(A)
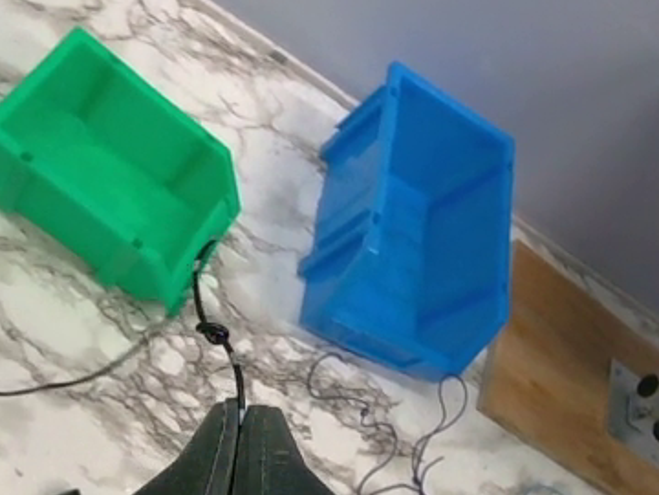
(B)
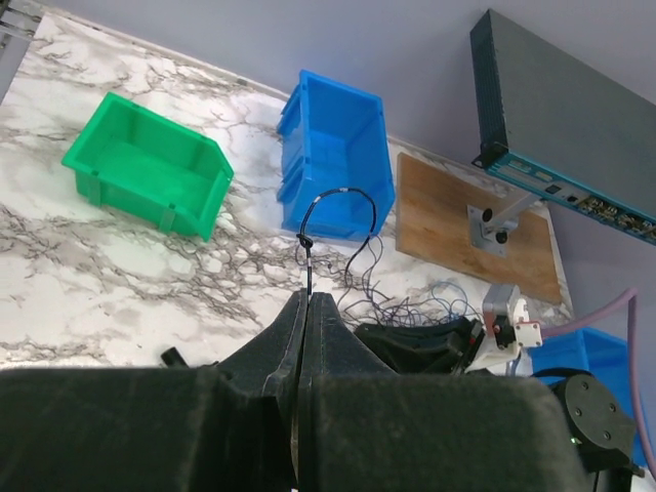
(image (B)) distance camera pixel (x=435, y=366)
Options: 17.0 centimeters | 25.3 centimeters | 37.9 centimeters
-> 37.9 centimeters
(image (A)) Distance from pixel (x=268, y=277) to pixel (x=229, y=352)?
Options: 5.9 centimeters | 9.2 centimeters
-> 9.2 centimeters
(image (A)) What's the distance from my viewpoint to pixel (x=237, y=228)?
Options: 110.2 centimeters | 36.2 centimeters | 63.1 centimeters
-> 63.1 centimeters
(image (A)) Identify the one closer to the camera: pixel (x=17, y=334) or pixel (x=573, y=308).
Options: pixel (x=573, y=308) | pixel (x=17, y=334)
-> pixel (x=17, y=334)
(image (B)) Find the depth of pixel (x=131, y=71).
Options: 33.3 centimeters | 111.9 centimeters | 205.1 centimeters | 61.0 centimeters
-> 61.0 centimeters
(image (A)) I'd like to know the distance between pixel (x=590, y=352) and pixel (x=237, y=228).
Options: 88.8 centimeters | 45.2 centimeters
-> 45.2 centimeters
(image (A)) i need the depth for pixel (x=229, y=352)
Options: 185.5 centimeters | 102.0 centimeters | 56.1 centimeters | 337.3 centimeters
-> 56.1 centimeters
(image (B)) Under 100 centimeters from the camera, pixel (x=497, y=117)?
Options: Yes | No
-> Yes
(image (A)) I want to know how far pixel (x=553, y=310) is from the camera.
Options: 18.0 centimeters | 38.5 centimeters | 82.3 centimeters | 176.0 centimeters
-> 82.3 centimeters
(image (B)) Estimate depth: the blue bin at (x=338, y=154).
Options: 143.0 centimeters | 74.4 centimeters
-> 74.4 centimeters
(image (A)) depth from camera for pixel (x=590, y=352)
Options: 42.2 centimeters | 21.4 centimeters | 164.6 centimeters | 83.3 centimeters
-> 83.3 centimeters
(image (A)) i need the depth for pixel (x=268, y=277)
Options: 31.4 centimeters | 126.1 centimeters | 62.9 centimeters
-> 62.9 centimeters
